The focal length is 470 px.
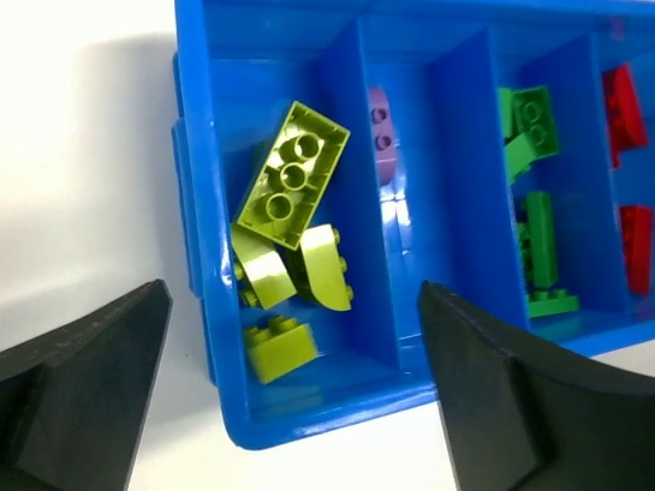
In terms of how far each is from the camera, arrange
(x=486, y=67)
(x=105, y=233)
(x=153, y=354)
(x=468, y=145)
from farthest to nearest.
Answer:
1. (x=468, y=145)
2. (x=486, y=67)
3. (x=105, y=233)
4. (x=153, y=354)

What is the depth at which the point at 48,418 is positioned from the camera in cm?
8.2

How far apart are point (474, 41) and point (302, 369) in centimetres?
21.1

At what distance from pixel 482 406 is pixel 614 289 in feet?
0.83

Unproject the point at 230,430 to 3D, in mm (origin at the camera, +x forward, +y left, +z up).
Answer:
(181, 37, -71)

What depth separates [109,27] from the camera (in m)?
0.24

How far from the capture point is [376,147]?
0.896ft

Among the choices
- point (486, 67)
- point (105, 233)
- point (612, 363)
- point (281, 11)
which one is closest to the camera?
point (281, 11)

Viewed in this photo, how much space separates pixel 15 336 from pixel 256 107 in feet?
0.57

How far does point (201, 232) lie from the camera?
0.593 ft

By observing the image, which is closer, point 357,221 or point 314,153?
point 314,153

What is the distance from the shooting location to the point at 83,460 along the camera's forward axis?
0.311 ft

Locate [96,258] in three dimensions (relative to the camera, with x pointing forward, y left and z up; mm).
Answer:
(239, 119, -7)

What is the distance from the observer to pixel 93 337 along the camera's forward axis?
0.320 feet

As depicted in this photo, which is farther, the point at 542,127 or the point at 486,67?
the point at 542,127

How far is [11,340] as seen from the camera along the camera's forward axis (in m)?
0.22

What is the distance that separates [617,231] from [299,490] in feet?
0.82

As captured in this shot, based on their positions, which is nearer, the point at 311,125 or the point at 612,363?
the point at 311,125

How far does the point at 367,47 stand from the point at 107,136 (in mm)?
154

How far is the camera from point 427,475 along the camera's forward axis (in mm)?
307

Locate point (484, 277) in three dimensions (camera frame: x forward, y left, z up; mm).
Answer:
(290, -96, -20)

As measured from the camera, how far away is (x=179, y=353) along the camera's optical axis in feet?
0.83
